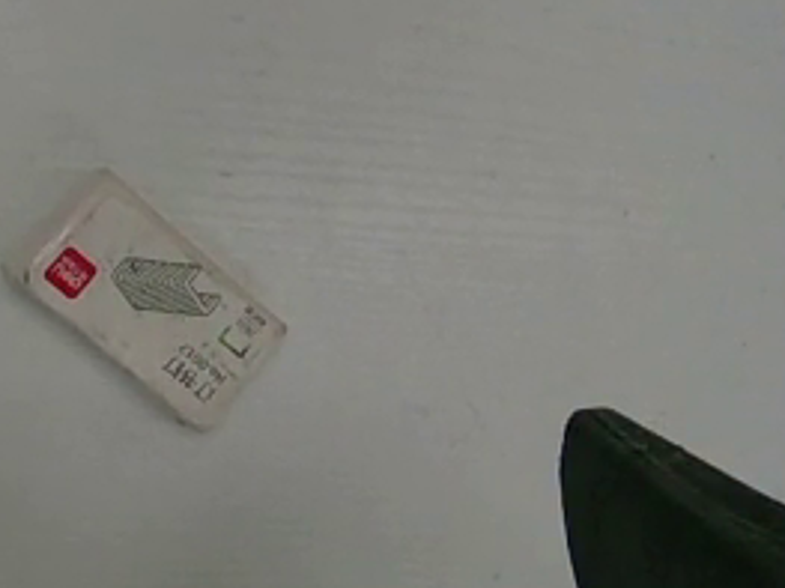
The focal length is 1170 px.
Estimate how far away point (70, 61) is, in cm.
24.8
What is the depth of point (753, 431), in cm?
32.3
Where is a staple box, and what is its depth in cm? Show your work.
Location: (150, 299)
Edges: (51, 217), (249, 381)
Size in the image = √((249 − 51)² + (381 − 217)²) = 257 px
True size ≈ 5.5 cm
Distance = focal length × true size ÷ size in the image = 1170 × 5.5 ÷ 257 = 25.0 cm
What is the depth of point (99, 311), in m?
0.24
